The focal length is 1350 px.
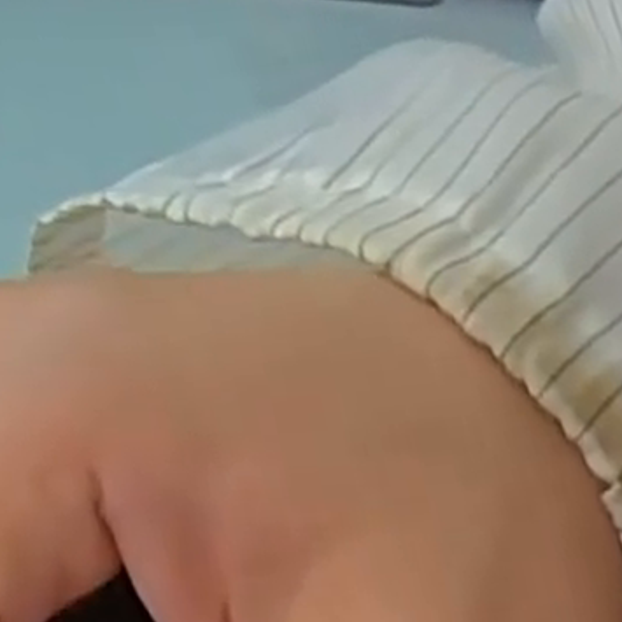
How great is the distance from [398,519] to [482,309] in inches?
0.92

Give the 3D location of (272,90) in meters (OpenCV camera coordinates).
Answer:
(-0.011, -0.065, 0.392)

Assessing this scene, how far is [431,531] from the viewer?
4.98 inches

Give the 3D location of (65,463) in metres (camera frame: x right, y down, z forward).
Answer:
(-0.022, 0.014, 0.120)

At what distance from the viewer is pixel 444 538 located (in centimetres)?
12.7

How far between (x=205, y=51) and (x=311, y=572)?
270mm

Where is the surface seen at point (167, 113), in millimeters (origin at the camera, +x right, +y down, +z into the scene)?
(-43, -59, 398)

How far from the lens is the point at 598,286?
140 mm

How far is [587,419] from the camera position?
0.132m

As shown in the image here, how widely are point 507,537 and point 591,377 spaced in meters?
0.018

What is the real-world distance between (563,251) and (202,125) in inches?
10.74

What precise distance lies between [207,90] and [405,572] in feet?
0.926

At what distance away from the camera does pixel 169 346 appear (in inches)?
4.98

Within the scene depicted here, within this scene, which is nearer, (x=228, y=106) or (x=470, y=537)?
(x=470, y=537)

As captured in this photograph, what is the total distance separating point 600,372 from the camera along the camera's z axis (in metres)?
0.136

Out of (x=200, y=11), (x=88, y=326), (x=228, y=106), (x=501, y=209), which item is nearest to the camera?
(x=88, y=326)

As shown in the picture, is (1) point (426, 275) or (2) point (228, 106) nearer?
(1) point (426, 275)

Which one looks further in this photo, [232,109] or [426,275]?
[232,109]

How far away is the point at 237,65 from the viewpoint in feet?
1.253

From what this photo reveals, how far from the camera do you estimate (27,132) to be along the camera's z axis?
40.1cm

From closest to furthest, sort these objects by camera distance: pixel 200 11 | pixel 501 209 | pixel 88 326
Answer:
1. pixel 88 326
2. pixel 501 209
3. pixel 200 11

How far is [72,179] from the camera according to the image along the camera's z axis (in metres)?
0.419
